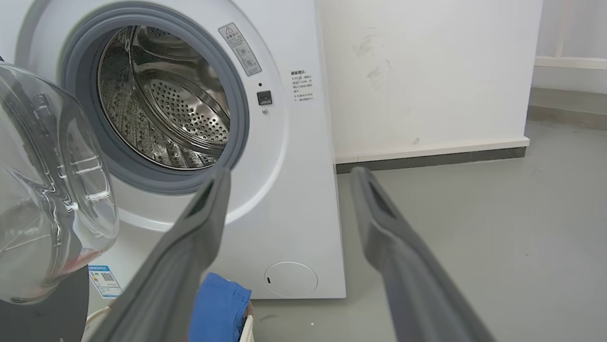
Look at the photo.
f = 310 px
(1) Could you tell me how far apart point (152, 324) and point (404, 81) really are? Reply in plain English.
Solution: roughly 108.4 cm
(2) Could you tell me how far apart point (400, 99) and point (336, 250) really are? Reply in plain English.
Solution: roughly 65.4 cm
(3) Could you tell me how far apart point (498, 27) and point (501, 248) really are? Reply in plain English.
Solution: roughly 65.1 cm
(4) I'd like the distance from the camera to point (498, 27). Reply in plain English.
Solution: Somewhere near 93.2 cm.
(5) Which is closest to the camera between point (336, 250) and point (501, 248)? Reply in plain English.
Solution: Going with point (336, 250).
